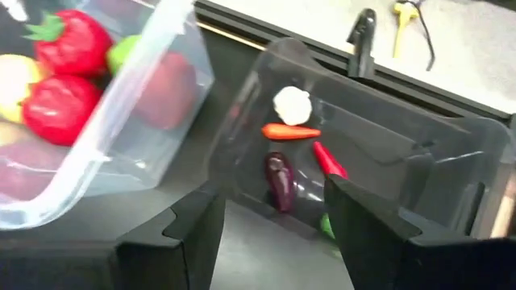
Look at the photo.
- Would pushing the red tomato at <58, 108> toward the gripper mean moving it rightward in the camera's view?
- yes
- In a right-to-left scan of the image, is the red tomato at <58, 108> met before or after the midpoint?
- after
